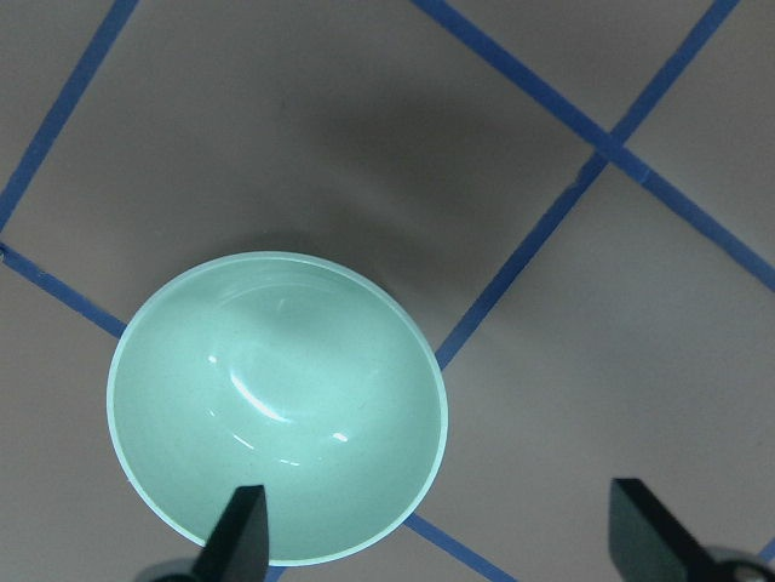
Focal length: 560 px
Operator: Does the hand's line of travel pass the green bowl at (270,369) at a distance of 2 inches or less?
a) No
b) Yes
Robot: a
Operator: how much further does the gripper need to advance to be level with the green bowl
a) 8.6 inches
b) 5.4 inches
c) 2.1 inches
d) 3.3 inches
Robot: b
